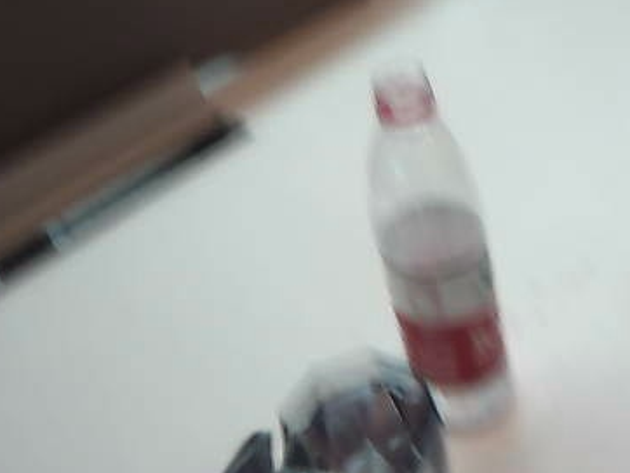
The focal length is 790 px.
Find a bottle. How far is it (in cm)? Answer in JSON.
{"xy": [430, 233], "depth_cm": 42.5}
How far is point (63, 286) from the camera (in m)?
0.711
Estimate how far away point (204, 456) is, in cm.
52.1
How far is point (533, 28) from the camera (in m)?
0.940
